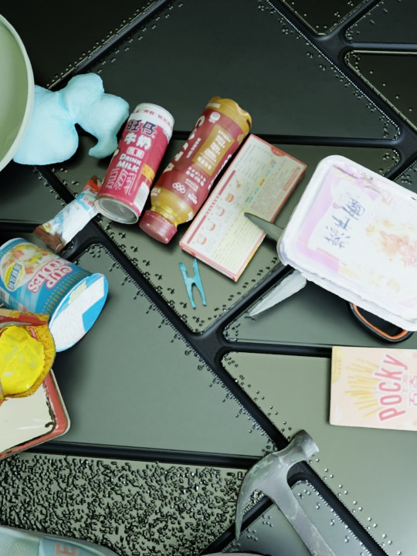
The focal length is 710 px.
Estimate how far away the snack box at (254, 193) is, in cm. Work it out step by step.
Opposite edges: (278, 148), (207, 264)
Actual size ≈ 15.6 cm
Size in the image = √((278 - 207)² + (264 - 148)²) = 136 px
Distance from the camera = focal length × actual size / size in the image = 710 × 15.6 / 136 = 81.4 cm
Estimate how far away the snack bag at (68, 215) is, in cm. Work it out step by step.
Opposite edges: (100, 183), (42, 241)
Actual size ≈ 9.4 cm
Size in the image = √((100 - 42)² + (241 - 183)²) = 82 px
Distance from the camera = focal length × actual size / size in the image = 710 × 9.4 / 82 = 81.4 cm
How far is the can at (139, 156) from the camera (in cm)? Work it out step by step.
Opposite edges: (158, 105), (113, 221)
Actual size ≈ 14.2 cm
Size in the image = √((158 - 113)² + (221 - 105)²) = 124 px
Distance from the camera = focal length × actual size / size in the image = 710 × 14.2 / 124 = 81.3 cm
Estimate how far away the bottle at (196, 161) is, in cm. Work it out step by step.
Opposite edges: (237, 103), (150, 236)
Actual size ≈ 18.2 cm
Size in the image = √((237 - 150)² + (236 - 103)²) = 159 px
Distance from the camera = focal length × actual size / size in the image = 710 × 18.2 / 159 = 81.3 cm
